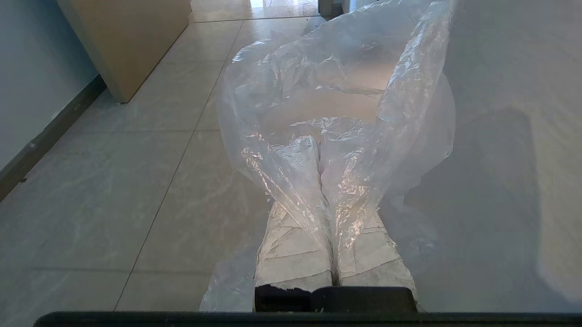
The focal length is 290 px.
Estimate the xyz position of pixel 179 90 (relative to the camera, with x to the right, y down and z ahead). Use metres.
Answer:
(-0.563, -0.379, 1.483)

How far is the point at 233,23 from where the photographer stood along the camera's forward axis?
2.07 meters

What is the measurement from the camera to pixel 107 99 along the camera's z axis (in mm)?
1471

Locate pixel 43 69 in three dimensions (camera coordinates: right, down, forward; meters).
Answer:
(-1.031, -0.400, 1.215)

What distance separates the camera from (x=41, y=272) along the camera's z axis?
2.754ft

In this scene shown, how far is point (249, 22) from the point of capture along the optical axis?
206.3cm

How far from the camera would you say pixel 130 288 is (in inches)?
31.00

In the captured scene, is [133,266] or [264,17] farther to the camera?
[264,17]

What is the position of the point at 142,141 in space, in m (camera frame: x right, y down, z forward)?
(-0.617, -0.101, 1.221)

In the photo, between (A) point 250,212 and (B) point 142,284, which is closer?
(B) point 142,284

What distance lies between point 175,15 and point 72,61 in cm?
80.0

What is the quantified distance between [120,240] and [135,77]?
0.94 meters

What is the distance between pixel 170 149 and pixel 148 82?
0.60 metres

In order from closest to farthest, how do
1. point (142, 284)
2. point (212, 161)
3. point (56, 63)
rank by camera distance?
1. point (142, 284)
2. point (212, 161)
3. point (56, 63)

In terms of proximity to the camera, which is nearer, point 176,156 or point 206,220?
point 206,220

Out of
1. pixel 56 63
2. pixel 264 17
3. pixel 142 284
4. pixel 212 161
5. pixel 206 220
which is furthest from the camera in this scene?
pixel 264 17

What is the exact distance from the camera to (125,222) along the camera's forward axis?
3.084 ft

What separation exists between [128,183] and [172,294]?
1.584 ft

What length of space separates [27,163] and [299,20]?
1.72 meters

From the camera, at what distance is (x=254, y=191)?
0.99 m

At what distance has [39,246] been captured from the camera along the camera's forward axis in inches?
35.39

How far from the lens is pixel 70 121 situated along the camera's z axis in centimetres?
133.3

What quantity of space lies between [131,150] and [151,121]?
7.59 inches
